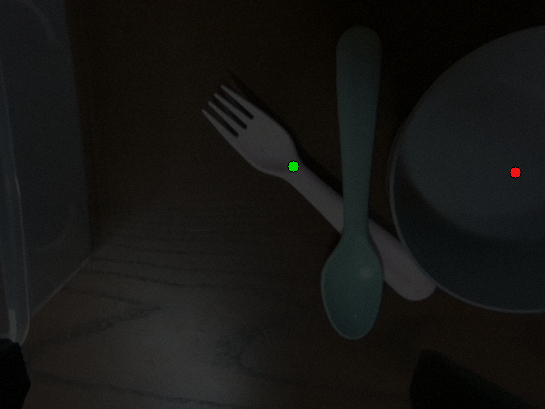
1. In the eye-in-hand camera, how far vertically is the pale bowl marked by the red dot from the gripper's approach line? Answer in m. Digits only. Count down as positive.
-0.008
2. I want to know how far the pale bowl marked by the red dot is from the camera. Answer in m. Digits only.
0.215
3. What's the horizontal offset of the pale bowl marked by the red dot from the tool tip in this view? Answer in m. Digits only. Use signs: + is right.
0.158
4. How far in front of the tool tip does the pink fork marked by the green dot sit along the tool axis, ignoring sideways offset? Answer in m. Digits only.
0.145
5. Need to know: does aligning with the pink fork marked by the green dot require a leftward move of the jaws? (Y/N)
N
